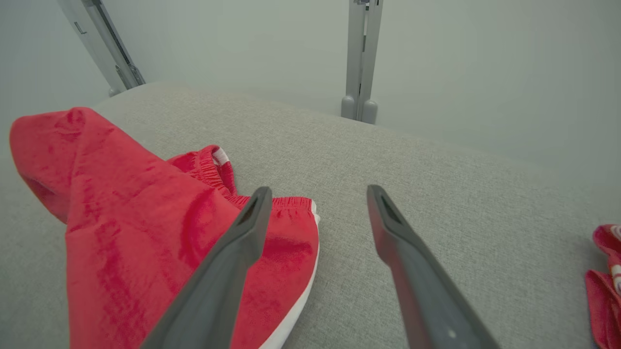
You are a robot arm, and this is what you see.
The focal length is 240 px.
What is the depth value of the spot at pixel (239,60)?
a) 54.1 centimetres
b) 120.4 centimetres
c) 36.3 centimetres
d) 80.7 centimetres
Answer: d
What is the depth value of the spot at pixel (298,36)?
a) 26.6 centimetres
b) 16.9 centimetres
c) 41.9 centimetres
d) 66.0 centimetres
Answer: d
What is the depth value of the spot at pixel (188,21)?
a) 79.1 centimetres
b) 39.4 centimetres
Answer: a
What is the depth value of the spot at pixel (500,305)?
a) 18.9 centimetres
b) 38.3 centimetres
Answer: a
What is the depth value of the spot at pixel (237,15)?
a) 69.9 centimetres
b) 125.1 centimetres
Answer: a
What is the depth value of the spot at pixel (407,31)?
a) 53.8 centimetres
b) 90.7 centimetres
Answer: a
